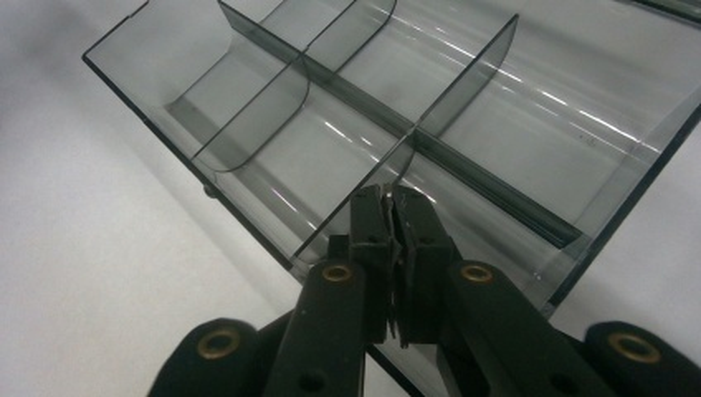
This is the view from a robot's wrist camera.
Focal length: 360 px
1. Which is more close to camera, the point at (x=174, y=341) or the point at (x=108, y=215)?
the point at (x=174, y=341)
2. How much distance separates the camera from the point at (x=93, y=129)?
7.5 in
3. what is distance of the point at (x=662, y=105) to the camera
5.3 in
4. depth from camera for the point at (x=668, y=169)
4.9 in
